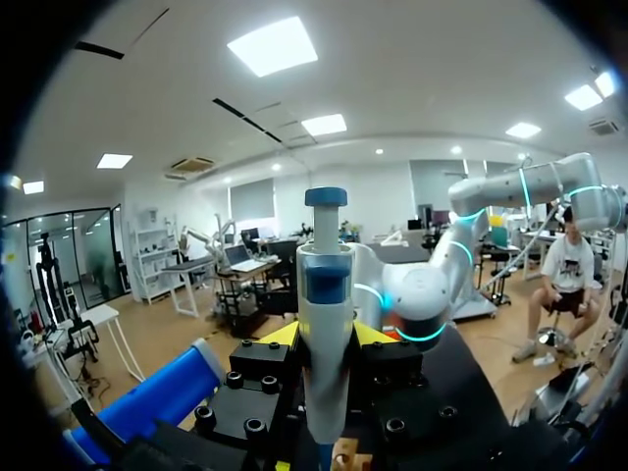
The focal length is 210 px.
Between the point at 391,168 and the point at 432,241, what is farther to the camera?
the point at 391,168

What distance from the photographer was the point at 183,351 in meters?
1.654

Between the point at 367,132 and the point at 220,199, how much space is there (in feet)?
15.602

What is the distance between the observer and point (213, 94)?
149.5 cm

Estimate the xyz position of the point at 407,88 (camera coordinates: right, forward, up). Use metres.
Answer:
(0.963, 1.755, 1.810)

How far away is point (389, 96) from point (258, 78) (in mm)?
1532

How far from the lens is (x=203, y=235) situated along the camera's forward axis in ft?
8.073

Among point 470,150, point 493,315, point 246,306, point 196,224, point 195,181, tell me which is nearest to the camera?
point 493,315

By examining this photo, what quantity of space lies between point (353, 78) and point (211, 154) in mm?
2808

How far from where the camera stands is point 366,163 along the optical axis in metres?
4.944

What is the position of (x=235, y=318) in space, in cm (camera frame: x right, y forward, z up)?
(-110.7, 232.0, -90.5)

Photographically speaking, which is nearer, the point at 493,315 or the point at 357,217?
the point at 493,315

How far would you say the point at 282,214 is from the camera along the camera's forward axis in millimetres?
5599

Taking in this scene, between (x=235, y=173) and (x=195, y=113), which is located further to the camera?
(x=235, y=173)

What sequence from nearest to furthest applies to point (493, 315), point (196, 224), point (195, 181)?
1. point (493, 315)
2. point (195, 181)
3. point (196, 224)

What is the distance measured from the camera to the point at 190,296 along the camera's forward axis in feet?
8.339

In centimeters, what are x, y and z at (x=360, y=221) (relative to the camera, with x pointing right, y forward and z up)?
(91.6, 515.3, 61.1)

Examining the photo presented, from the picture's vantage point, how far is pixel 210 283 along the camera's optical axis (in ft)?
14.313

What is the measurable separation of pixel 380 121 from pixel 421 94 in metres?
0.960

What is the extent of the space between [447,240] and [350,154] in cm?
430.3

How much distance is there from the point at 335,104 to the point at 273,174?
3275 millimetres

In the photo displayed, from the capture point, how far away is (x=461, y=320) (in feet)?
5.935

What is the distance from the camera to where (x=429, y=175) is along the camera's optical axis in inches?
186.39
